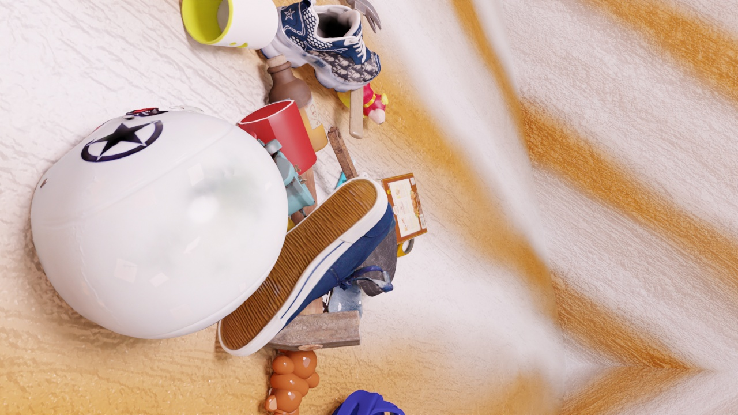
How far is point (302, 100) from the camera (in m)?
0.806
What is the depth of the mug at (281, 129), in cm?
77.6
